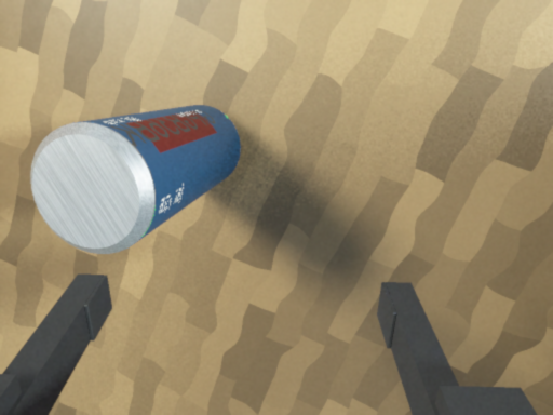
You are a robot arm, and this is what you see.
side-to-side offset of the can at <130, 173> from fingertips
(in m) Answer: 0.04m to the left
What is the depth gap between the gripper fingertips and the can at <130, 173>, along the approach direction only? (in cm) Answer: 3cm
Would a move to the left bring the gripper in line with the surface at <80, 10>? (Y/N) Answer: Y
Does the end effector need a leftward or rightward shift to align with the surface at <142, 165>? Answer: Left
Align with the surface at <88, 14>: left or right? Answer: Left
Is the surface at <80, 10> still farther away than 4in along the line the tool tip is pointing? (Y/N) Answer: Y
